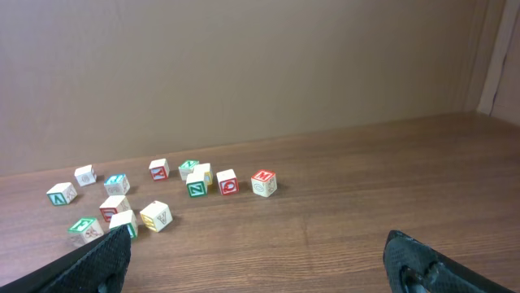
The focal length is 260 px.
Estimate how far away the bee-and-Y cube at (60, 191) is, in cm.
52.0
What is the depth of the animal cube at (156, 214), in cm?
37.1
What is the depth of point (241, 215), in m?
0.398
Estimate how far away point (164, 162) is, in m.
0.529
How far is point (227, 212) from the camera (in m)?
0.409
